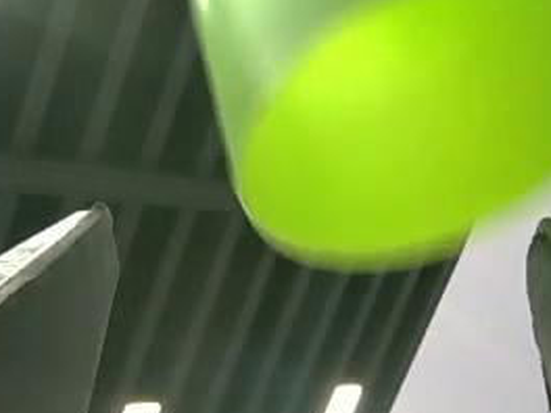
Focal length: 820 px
- At what distance from the camera does point (88, 11) appear? Report lengths in cm. Digits only.
= 169
- How far is point (234, 334) from me, looking through this camera? Report lengths in cm. Digits only.
= 233
- In terms of depth, which comes first from the camera: point (526, 374) or point (161, 157)?
= point (526, 374)
- Find the depth of point (478, 368). Report lengths in cm. Digits only.
= 81
- How far is point (74, 28) from me, looking through this camera? Report lengths in cm. Digits only.
= 169
- How far off is point (107, 201) from whoever took this picture? Report lengths in cm. Digits only.
= 185
- What distance is there between point (234, 334) and point (161, 157)? Report lengths in cm. Digits only.
= 64
